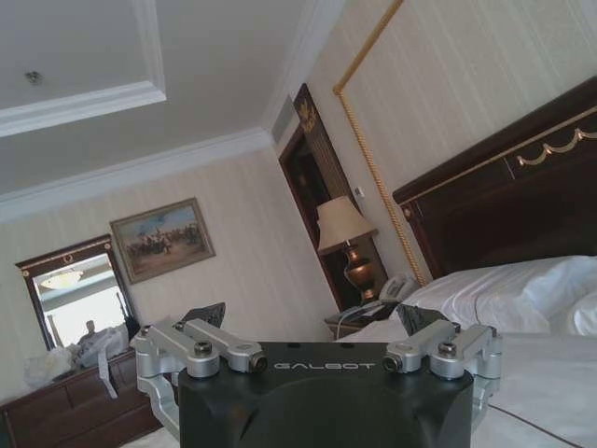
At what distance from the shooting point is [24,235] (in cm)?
318.6

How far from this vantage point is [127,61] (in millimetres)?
2366

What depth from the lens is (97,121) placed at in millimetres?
2656

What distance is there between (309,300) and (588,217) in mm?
2754

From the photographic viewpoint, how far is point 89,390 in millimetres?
2642

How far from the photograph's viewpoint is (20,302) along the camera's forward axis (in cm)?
306.7

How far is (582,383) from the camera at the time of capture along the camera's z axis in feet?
1.848

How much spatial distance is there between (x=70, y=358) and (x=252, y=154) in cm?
247.4

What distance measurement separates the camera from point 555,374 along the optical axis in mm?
611

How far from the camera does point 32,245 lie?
10.445 feet

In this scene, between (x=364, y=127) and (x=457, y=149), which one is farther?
(x=364, y=127)

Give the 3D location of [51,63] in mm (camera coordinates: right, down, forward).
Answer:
(-1422, -960, 2126)

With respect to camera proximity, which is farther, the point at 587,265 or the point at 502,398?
the point at 587,265

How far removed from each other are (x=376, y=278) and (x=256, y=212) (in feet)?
5.440

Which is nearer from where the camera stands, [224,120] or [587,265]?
[587,265]

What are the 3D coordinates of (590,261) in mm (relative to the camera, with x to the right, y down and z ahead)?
(999, 120, 1215)

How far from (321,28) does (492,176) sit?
1.535 meters

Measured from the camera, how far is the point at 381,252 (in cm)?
264.2

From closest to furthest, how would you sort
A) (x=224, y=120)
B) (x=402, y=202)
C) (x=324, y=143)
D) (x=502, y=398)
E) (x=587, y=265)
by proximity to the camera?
1. (x=502, y=398)
2. (x=587, y=265)
3. (x=402, y=202)
4. (x=324, y=143)
5. (x=224, y=120)

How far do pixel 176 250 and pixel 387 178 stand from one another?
215.0 cm

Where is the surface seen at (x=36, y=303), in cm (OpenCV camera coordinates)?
(-217.2, 65.6, 305.8)

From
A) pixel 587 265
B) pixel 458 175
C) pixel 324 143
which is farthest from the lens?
pixel 324 143

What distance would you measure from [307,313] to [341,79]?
227.4 centimetres
